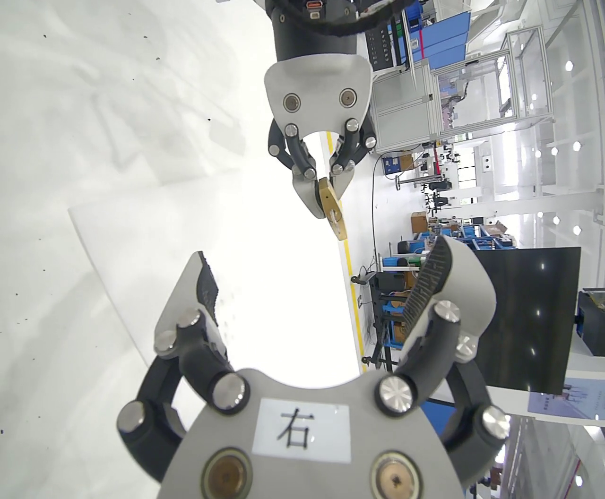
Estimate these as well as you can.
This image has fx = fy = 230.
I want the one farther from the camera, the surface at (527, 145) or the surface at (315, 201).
The more distant is the surface at (527, 145).

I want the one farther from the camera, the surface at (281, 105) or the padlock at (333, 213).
The more distant is the padlock at (333, 213).

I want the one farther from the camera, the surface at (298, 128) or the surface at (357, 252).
The more distant is the surface at (357, 252).

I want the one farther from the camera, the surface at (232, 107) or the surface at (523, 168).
The more distant is the surface at (523, 168).

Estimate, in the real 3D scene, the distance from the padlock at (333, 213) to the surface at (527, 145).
About 691.1 centimetres, straight-line.

